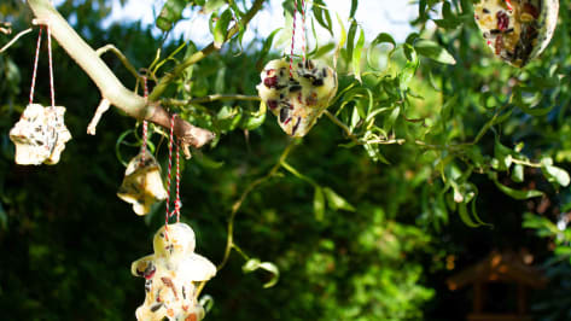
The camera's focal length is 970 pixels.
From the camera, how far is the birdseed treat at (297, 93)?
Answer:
~788 millimetres
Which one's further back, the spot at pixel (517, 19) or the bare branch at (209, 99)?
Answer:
The bare branch at (209, 99)
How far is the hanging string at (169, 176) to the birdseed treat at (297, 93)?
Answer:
~130 millimetres
